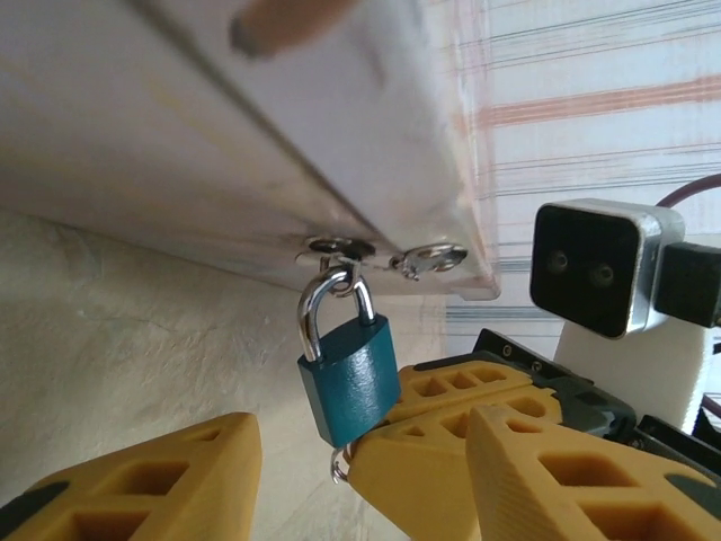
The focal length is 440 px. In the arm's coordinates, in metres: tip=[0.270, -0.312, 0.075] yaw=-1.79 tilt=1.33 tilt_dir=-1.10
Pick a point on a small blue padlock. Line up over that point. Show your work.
Small blue padlock: at (349, 383)
Spot straight below the gripper: (138, 415)
Error right in the picture ≈ 0.000 m
Error up in the picture ≈ 0.010 m
Picture right, in the arm's axes = (cos(yaw), sin(yaw)) = (cos(-1.79), sin(-1.79)) = (-0.217, -0.976)
Picture up, in the arm's axes = (-sin(yaw), cos(yaw)) = (0.976, -0.217)
Move = error right · picture right + error up · picture up = 0.000 · (-0.217, -0.976) + 0.010 · (0.976, -0.217) = (0.010, -0.002) m
Target = tip + move = (0.270, -0.312) + (0.010, -0.002) = (0.280, -0.314) m
Distance to move = √(0.010² + (-0.002)²) = 0.010 m
Lined up already (within 0.02 m)? 0.010 < 0.02, so yes
